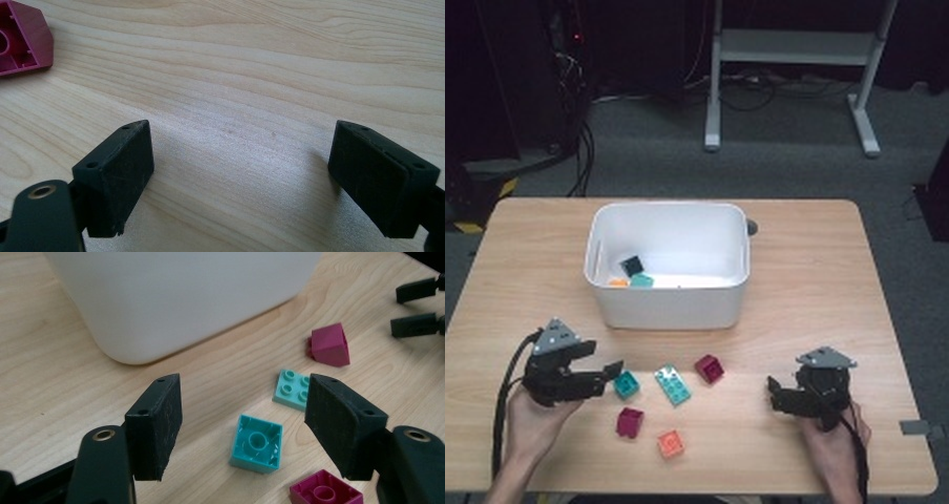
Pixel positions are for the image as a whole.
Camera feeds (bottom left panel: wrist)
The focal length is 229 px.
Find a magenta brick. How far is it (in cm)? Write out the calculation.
Pixel: (329, 345)
Endpoints: (323, 328), (332, 366)
Apparent size = sqrt((332 - 323)^2 + (366 - 328)^2) = 39 px
True size: about 3.9 cm
Distance = focal length * true size / apparent size = 229 * 3.9 / 39 = 22.9 cm
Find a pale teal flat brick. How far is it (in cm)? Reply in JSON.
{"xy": [291, 389], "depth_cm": 19.5}
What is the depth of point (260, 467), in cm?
15.6
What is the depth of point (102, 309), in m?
0.138
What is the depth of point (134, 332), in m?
0.159
